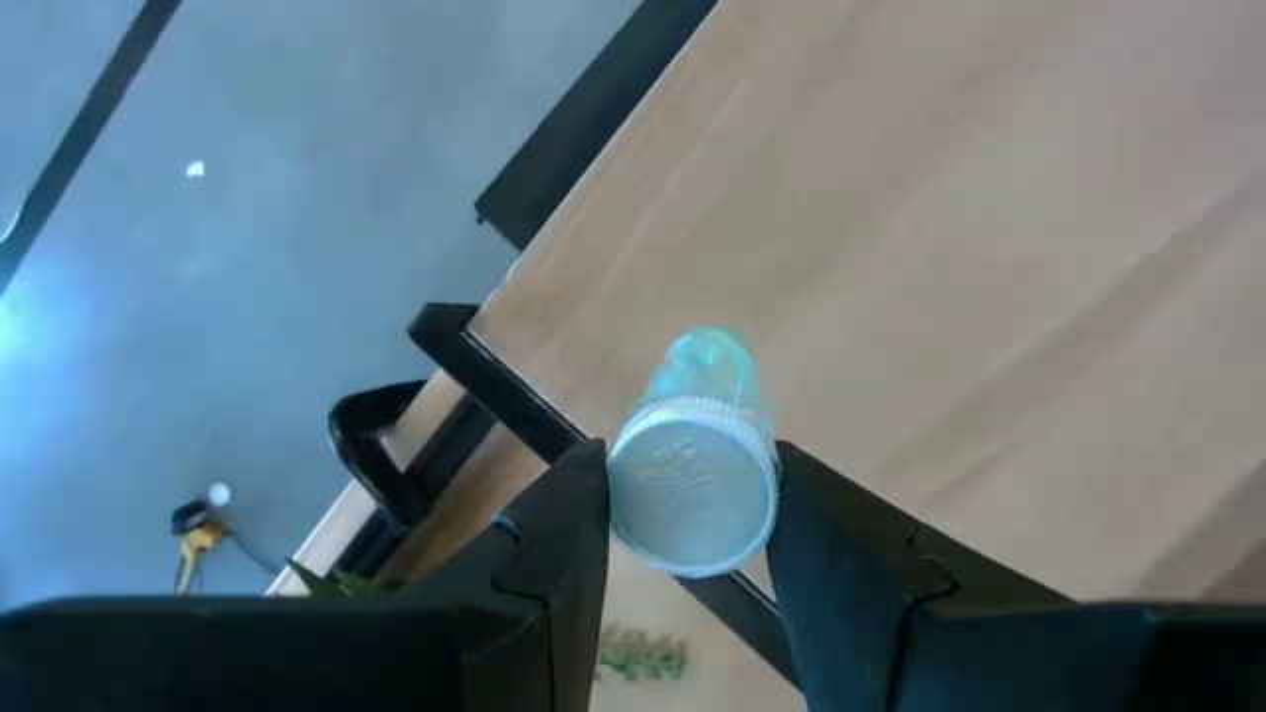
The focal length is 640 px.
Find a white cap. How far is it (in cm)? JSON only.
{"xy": [693, 463], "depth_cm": 9.5}
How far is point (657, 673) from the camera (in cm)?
35.5
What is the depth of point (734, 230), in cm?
18.7
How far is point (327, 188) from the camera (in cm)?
124.7
